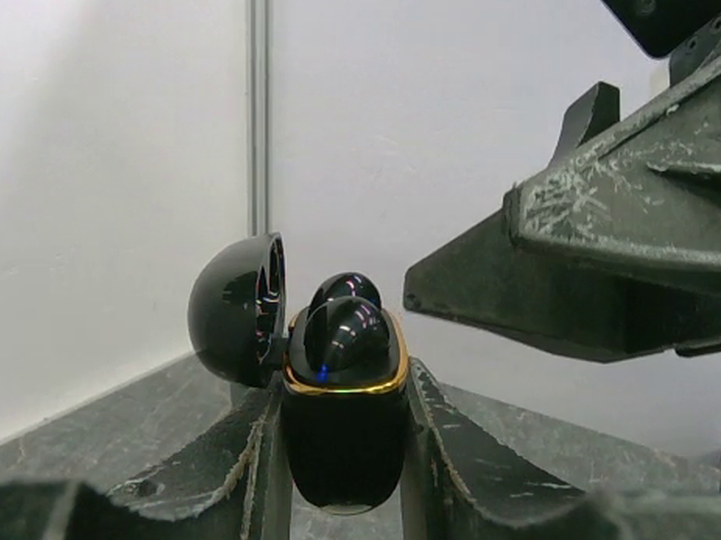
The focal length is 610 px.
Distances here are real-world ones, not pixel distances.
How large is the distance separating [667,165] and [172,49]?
801mm

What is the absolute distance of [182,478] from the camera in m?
0.08

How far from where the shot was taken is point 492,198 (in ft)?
2.67

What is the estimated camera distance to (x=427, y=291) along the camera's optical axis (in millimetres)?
171

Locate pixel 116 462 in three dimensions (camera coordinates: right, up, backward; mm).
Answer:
(-267, -211, -653)

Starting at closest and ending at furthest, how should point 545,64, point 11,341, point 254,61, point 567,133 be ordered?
point 567,133 → point 11,341 → point 545,64 → point 254,61

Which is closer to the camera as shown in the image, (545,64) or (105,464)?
(105,464)

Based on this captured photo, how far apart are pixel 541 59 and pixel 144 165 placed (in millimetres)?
523

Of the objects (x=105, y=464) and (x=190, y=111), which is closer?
(x=105, y=464)

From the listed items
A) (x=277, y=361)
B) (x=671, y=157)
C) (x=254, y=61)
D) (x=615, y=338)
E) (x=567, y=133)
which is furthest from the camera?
(x=254, y=61)

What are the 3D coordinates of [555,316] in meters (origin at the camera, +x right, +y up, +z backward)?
(0.059, -0.014, -0.183)

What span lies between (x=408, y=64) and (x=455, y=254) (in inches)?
28.01

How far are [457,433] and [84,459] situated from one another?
665mm

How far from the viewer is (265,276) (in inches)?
4.19

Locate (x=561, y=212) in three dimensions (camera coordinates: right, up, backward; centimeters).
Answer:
(3.9, 1.1, -12.0)

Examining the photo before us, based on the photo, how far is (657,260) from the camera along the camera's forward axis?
4.77 inches

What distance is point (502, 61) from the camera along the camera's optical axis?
769 mm

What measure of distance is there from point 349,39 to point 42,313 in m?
0.55

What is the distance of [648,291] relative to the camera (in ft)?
0.62

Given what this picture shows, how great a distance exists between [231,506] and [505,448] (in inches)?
1.80

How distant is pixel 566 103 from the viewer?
74.3cm

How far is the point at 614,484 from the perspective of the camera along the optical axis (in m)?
0.66
